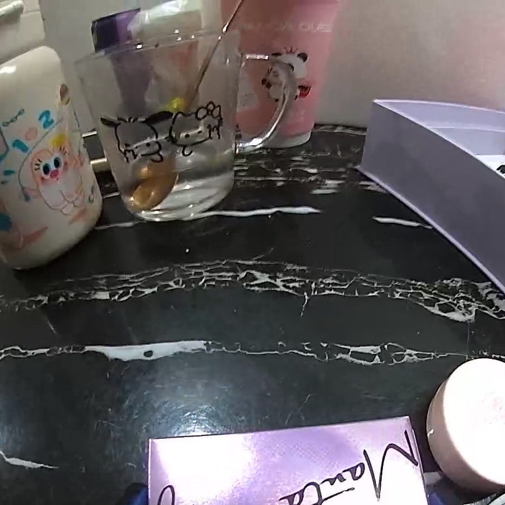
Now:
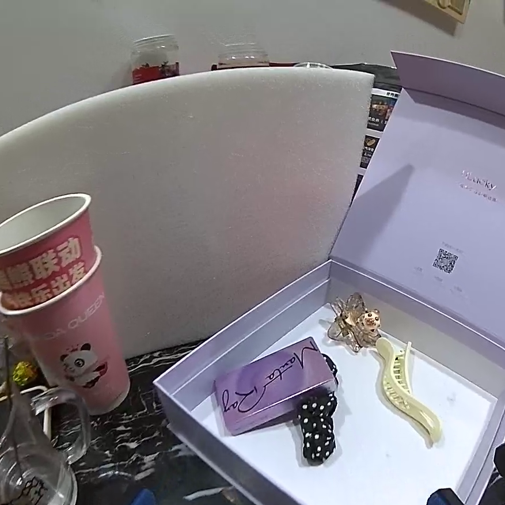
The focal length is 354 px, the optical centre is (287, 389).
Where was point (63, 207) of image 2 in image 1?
out of view
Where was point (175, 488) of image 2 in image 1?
[363, 209]
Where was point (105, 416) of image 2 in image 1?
[278, 149]
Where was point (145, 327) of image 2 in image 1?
[340, 95]
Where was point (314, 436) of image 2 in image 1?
out of view
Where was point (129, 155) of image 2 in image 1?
out of view
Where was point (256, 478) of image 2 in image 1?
[486, 194]
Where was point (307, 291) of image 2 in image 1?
[498, 129]
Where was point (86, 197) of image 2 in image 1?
out of view
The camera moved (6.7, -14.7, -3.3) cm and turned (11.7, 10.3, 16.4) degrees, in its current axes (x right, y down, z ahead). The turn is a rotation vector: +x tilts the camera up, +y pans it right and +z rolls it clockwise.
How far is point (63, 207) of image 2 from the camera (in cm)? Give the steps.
In image 1: out of view, so can't triangulate
Depth ≈ 19.4 cm
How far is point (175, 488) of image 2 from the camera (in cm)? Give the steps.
In image 1: (363, 209)
Lens distortion: too large to triangulate
Depth ≈ 24.9 cm
